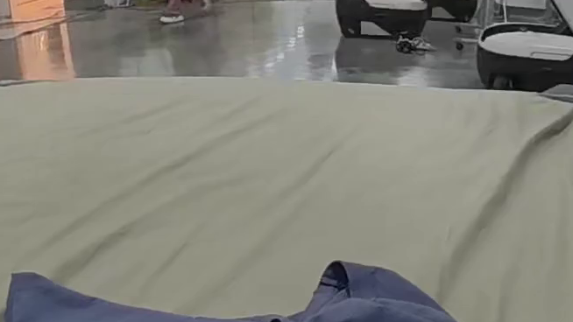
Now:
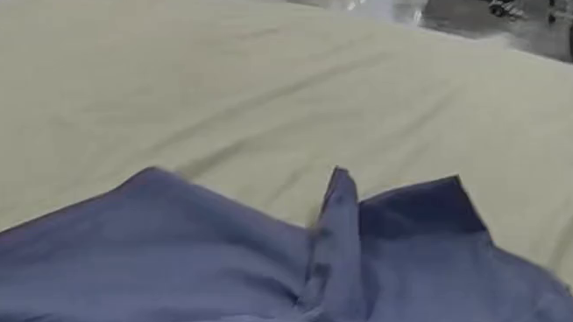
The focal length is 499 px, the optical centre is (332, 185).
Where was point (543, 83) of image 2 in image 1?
[432, 115]
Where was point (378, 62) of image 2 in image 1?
[266, 123]
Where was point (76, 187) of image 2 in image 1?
out of view
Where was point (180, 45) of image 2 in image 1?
[77, 136]
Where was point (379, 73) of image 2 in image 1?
[267, 134]
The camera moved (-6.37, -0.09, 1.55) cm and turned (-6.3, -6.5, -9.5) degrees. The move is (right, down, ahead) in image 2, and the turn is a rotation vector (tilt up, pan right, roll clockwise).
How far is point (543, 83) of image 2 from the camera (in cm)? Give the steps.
Same point in image 1: (432, 115)
Lens distortion: too large to triangulate
Depth by eye ≈ 78.8 cm
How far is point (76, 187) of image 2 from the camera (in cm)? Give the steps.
Same point in image 1: out of view, so can't triangulate
Depth by eye ≈ 42.2 cm
